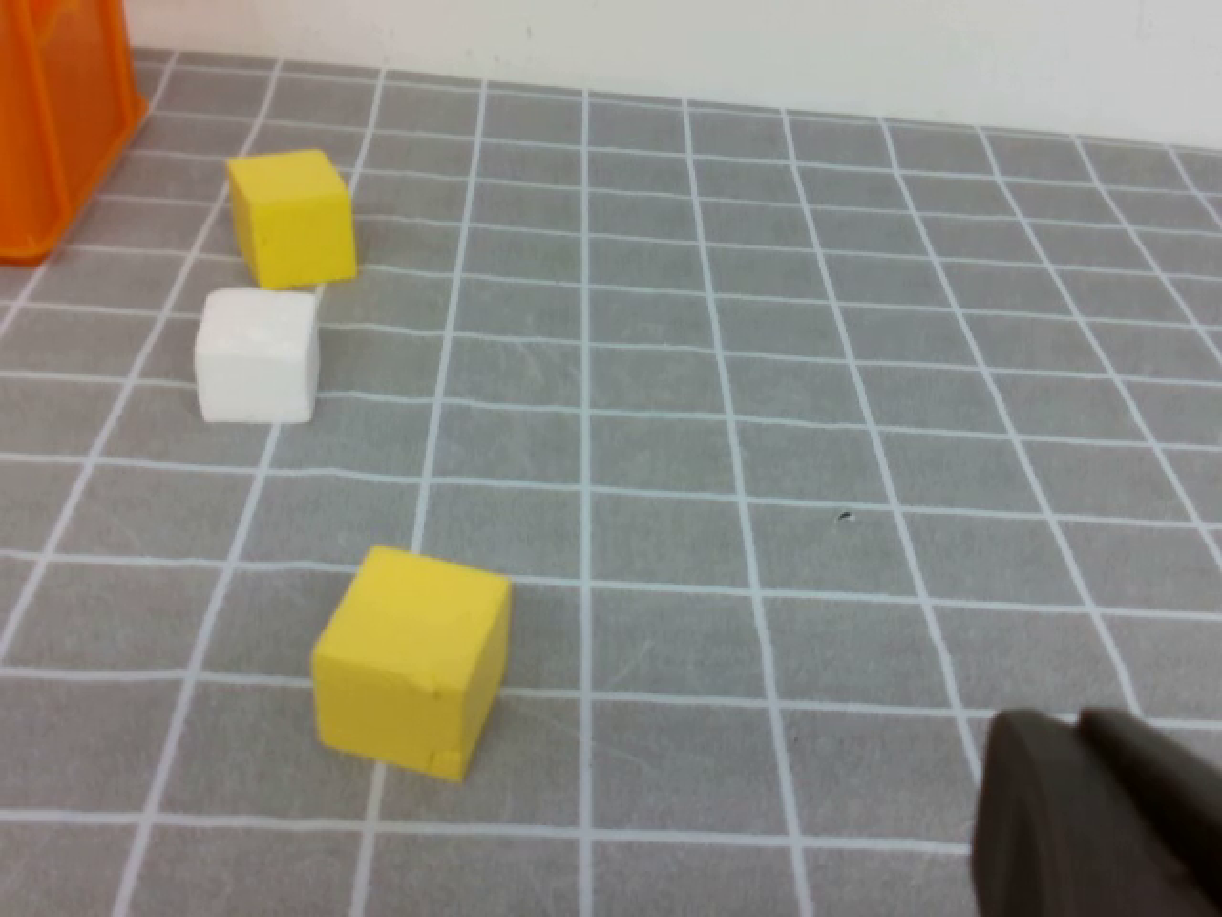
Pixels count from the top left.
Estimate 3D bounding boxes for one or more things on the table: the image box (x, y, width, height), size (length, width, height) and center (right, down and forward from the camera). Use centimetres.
1. yellow cube: [311, 546, 201, 235], [3.6, 3.4, 3.6], [-4.4, 4.9, 26.8] cm

